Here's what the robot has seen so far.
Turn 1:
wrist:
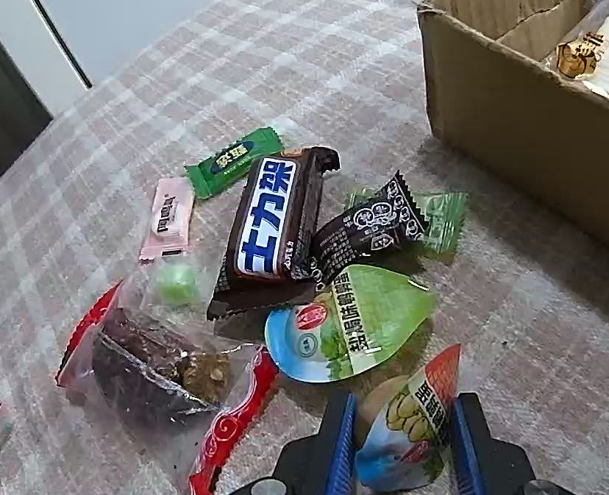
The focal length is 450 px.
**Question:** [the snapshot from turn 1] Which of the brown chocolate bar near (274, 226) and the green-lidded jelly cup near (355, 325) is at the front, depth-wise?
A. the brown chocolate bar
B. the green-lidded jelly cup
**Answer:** B. the green-lidded jelly cup

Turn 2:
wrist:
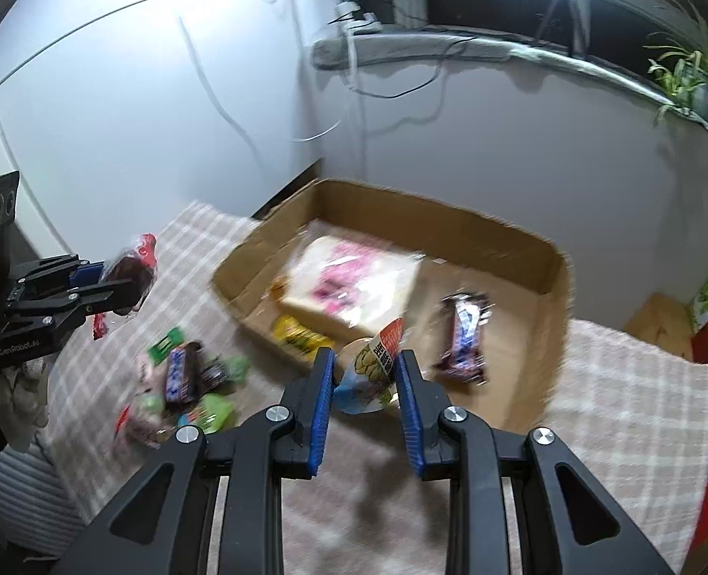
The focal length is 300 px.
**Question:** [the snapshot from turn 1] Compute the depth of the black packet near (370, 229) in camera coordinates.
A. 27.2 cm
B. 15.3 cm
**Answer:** B. 15.3 cm

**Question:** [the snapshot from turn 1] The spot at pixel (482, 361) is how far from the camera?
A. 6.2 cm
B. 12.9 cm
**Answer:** B. 12.9 cm

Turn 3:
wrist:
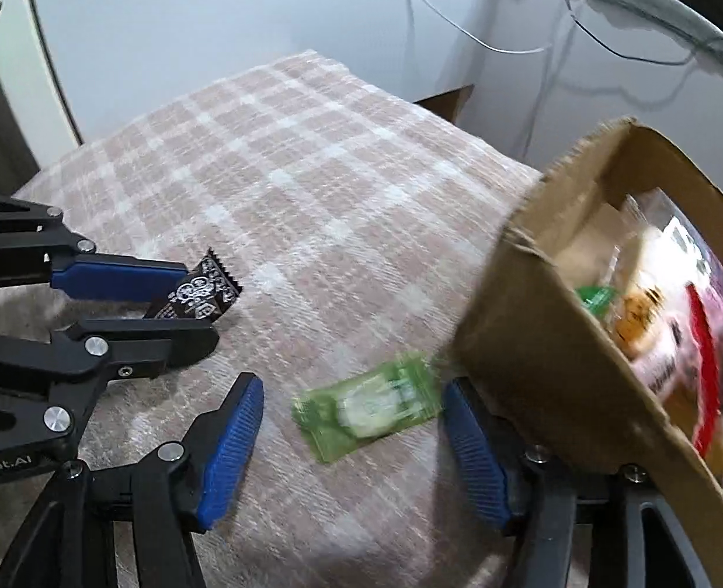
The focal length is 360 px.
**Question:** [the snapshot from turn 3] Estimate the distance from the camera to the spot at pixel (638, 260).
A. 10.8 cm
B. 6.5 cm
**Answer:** A. 10.8 cm

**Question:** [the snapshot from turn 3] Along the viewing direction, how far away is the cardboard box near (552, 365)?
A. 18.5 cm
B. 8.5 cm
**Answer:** B. 8.5 cm

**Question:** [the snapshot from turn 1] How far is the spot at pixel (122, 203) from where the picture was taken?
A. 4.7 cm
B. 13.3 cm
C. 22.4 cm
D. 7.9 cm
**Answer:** C. 22.4 cm

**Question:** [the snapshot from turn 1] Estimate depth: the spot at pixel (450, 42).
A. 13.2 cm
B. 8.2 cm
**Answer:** A. 13.2 cm

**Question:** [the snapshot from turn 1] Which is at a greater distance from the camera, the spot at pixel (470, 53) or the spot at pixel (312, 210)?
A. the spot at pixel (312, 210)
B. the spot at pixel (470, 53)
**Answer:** A. the spot at pixel (312, 210)

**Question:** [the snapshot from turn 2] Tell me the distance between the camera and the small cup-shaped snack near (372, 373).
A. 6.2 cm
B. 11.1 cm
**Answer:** B. 11.1 cm

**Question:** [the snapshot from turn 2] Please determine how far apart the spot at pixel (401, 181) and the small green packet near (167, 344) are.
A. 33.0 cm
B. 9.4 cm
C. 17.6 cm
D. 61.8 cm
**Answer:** D. 61.8 cm

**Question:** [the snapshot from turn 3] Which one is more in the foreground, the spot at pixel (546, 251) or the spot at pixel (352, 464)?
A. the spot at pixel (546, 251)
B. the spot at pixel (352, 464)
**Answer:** B. the spot at pixel (352, 464)

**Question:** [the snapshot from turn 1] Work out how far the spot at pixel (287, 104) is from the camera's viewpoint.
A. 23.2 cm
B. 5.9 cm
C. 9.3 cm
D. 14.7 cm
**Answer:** A. 23.2 cm

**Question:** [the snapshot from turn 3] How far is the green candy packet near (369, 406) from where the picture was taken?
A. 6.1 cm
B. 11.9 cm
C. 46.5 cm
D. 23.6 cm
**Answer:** B. 11.9 cm

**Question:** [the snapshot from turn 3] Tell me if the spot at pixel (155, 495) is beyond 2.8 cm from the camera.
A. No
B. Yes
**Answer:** B. Yes

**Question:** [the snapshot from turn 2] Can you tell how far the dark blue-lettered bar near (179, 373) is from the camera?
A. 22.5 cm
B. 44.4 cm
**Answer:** A. 22.5 cm

